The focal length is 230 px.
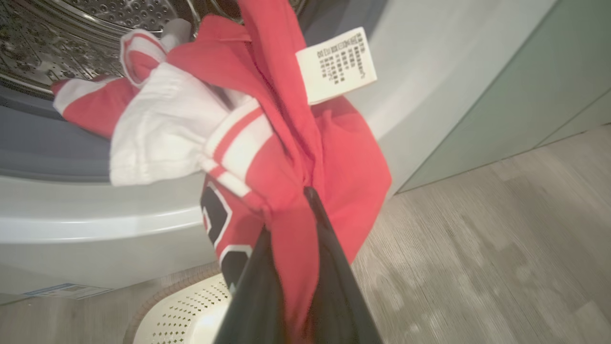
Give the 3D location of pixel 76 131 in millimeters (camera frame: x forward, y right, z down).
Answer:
(202, -206, -46)

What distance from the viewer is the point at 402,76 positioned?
207mm

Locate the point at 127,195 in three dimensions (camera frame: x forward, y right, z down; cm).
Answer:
(22.7, -17.6, 1.4)

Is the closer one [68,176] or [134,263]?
[68,176]

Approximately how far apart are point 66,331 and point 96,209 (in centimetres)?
35.4

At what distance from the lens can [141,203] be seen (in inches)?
9.58

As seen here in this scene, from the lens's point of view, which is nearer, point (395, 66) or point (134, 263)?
point (395, 66)

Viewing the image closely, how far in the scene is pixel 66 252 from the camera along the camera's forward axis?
0.789 ft

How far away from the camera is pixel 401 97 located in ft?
0.761

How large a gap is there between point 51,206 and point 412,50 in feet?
1.119

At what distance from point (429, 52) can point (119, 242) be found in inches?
14.56

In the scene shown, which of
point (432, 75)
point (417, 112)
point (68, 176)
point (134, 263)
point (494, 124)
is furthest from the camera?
point (494, 124)

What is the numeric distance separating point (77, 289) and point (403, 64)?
53.1 centimetres

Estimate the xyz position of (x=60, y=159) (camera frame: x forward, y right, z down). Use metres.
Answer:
(0.185, -0.204, -0.019)

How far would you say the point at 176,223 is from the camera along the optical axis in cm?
27.2

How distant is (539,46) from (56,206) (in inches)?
20.97

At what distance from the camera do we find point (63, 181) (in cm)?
18.4

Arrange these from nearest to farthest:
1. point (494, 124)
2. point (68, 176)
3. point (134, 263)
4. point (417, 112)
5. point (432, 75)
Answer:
point (68, 176) < point (432, 75) < point (417, 112) < point (134, 263) < point (494, 124)

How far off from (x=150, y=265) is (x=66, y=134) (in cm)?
22.5

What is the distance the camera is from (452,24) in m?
0.174

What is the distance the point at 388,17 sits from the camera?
0.158 m

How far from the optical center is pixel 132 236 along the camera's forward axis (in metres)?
0.259

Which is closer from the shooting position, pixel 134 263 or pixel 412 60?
pixel 412 60
